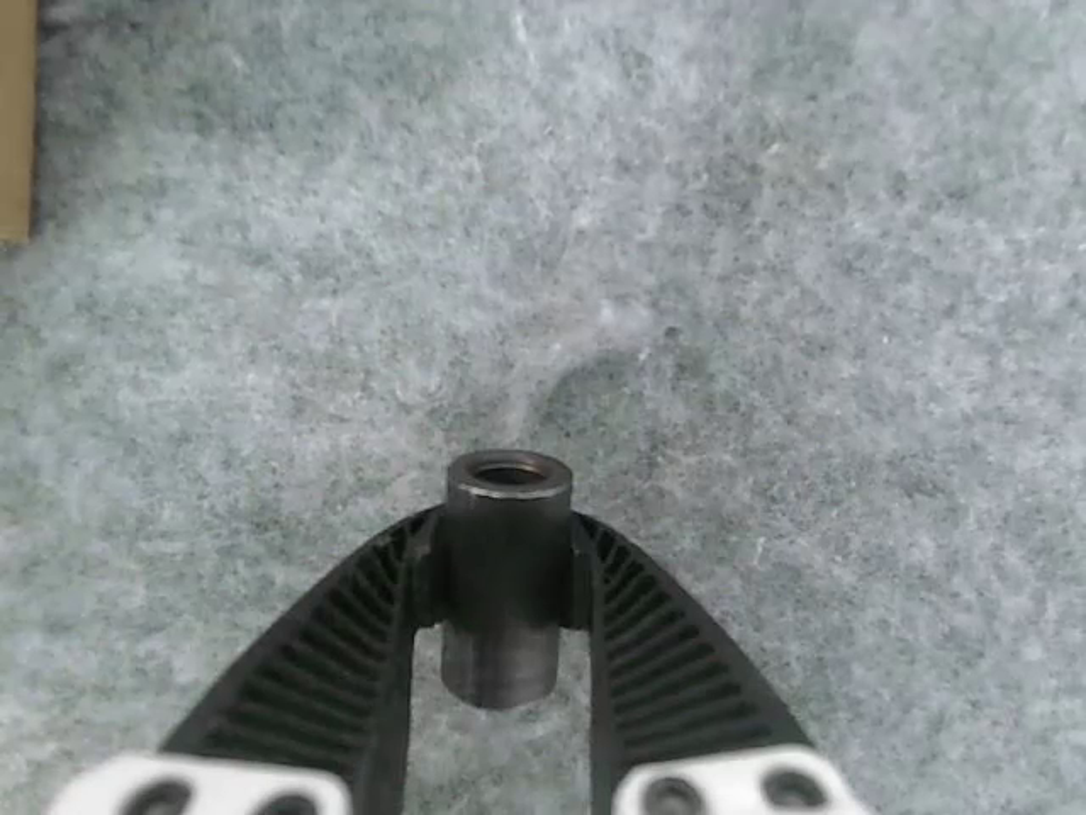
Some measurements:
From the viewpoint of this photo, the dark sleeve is 11 cm away.
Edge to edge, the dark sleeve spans 2 cm.
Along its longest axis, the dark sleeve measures 4 cm.
